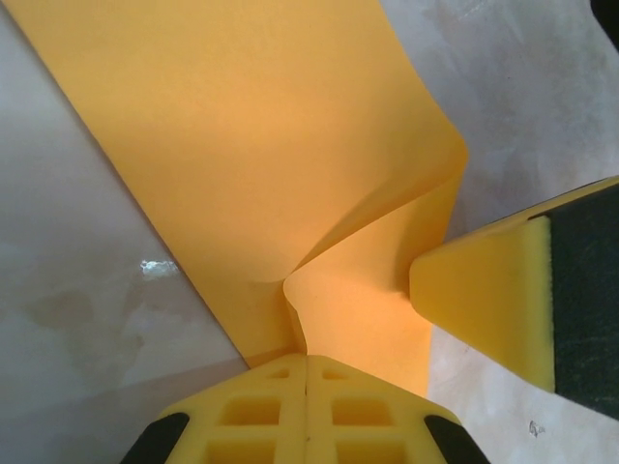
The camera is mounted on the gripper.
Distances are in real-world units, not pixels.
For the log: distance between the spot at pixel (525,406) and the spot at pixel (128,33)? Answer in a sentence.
A straight line from the spot at pixel (525,406) to the spot at pixel (128,33) would be 181 mm long.
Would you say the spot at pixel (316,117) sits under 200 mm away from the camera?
yes
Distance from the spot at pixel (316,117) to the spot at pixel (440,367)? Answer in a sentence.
The segment joining the spot at pixel (440,367) and the spot at pixel (316,117) has a length of 89 mm.
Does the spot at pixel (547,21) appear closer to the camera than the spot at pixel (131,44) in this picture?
no
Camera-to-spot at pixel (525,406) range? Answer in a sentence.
The spot at pixel (525,406) has a depth from the camera of 149 mm.
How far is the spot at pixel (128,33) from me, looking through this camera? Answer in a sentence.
Seen from the camera, the spot at pixel (128,33) lies at a depth of 80 mm.
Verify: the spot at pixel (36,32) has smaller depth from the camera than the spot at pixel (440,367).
yes
